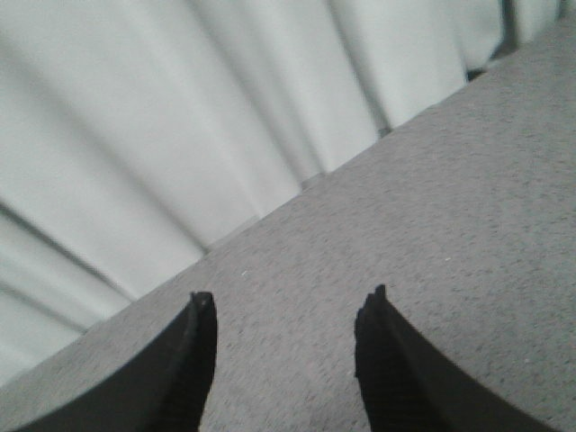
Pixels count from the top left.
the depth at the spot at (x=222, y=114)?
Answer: Estimated at 455 millimetres.
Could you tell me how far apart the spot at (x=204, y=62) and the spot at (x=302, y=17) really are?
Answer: It comes to 112 millimetres.
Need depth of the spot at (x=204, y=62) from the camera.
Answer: 419 millimetres, roughly.
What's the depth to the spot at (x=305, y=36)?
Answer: I'd say 460 millimetres.
